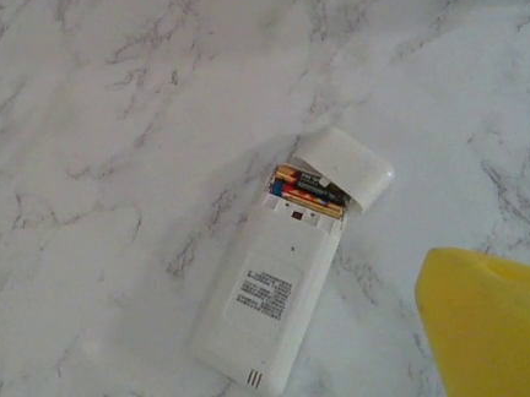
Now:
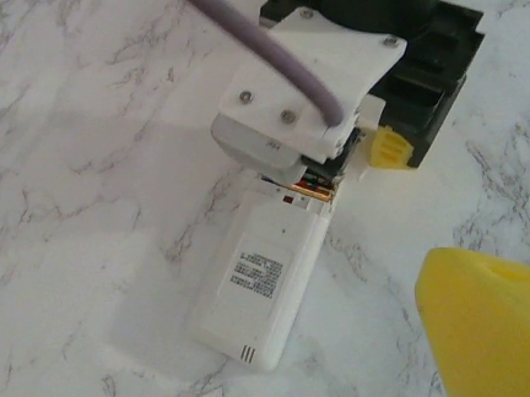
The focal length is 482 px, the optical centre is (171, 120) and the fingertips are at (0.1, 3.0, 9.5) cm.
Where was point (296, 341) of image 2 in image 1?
[303, 364]
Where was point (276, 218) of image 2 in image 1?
[285, 235]
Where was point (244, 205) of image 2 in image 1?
[251, 219]
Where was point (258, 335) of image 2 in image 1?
[265, 358]
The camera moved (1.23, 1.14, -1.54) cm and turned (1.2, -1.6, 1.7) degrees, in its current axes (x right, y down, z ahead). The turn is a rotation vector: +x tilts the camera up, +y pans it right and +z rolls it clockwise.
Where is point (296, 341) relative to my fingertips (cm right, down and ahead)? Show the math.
In image 1: (303, 364)
Lens distortion: small
Without the rotation = (303, 364) rotated by (-1.2, 1.6, -1.7) degrees = (327, 375)
Parallax in y = 375 − 341 = 34 px
Pixels from centre = 375 − 120 = 255 px
Depth = (focal length × move down − pixels from centre × move ahead) ÷ parallax = (482 × 1.14 − 255 × (-1.54)) ÷ 34 = (549.48 − (-392.7)) ÷ 34 = 942.18 ÷ 34 = 27.7 cm
Right of the camera ≈ 7.3 cm
Down from the camera ≈ 12.8 cm
From the fingertips = (right, down, depth) − fingertips = (7.3, 12.8, 27.7) − (0.1, 3.0, 9.5) = (7.2, 9.8, 18.2) cm
Is that point where the fingertips would close? no
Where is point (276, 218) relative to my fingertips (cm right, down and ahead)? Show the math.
In image 1: (285, 235)
Lens distortion: small
Without the rotation = (285, 235) rotated by (-1.2, 1.6, -1.7) degrees = (304, 243)
Parallax in x = 304 − 276 = 28 px
Pixels from centre = 304 − 171 = 133 px
Depth = (focal length × move right − pixels from centre × move ahead) ÷ parallax = (482 × 1.23 − 133 × (-1.54)) ÷ 28 = (592.86 − (-204.82)) ÷ 28 = 797.68 ÷ 28 = 28.5 cm
Right of the camera = (x − centre x) × depth ÷ focal length = (276 − 171) × 28.5 ÷ 482 = 6.2 cm
Down from the camera = (y − centre y) × depth ÷ focal length = (218 − 120) × 28.5 ÷ 482 = 5.8 cm
From the fingertips = (right, down, depth) − fingertips = (6.2, 5.8, 28.5) − (0.1, 3.0, 9.5) = (6.1, 2.8, 19.0) cm
Is that point where the fingertips would close? no
